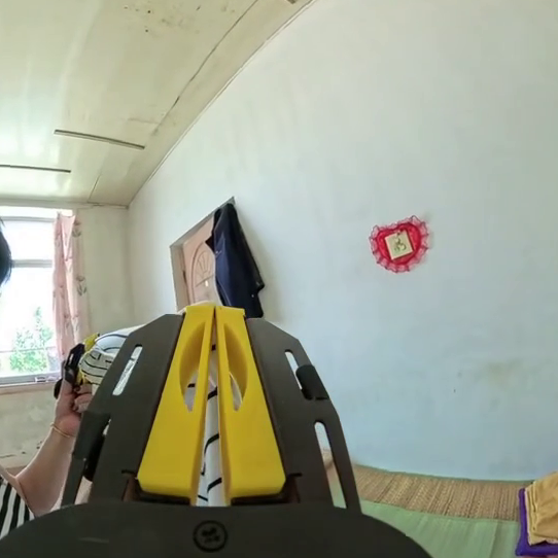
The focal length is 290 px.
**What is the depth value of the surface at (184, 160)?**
about 2.73 m

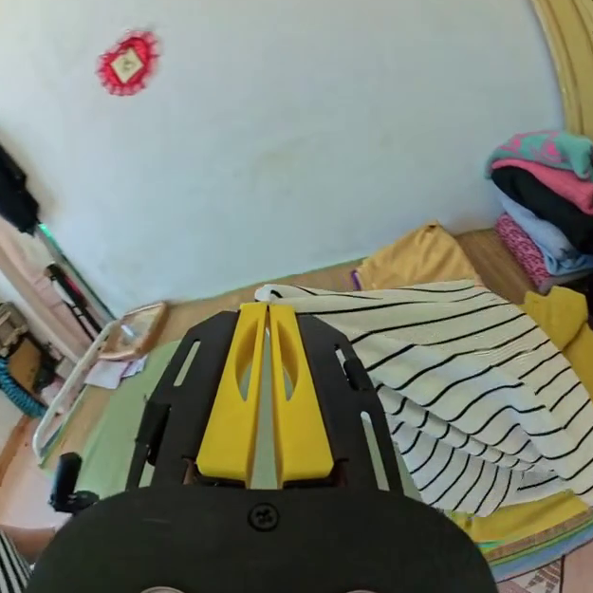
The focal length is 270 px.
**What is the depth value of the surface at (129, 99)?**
about 0.75 m

